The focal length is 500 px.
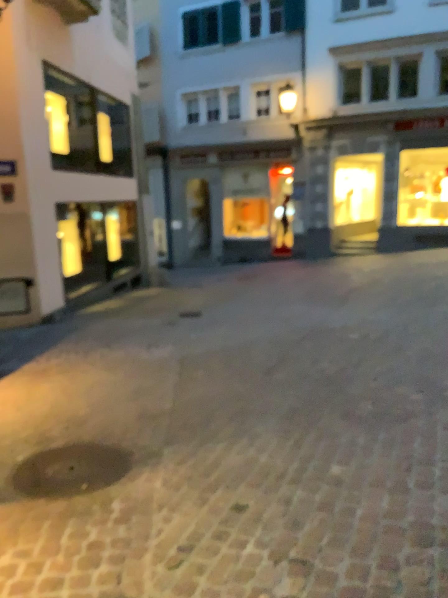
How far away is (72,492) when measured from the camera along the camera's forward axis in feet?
8.96

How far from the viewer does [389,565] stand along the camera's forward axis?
74.9 inches

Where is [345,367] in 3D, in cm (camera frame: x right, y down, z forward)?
(108, 66, 446)

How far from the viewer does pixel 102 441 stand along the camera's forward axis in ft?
11.1

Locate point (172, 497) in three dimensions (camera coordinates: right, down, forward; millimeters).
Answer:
(-260, 1057, 2604)

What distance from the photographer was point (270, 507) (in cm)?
240

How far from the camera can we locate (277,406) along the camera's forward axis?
3734 mm

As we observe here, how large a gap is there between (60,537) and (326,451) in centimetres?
149

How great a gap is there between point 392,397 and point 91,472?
6.90 ft

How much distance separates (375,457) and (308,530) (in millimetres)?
753

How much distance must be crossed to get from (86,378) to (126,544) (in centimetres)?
274

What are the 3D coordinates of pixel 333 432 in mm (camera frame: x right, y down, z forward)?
(692, 873, 3158)

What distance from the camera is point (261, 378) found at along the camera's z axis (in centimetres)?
445

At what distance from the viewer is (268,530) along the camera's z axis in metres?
2.21

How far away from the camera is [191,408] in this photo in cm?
390

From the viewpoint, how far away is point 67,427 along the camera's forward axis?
12.0ft
